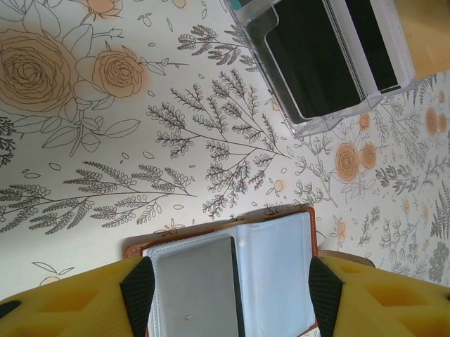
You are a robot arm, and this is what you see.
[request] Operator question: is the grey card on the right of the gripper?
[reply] No.
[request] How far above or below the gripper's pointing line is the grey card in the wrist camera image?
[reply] The grey card is 0.059m down.
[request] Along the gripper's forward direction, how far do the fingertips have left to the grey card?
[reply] About 0.049m, forward only.
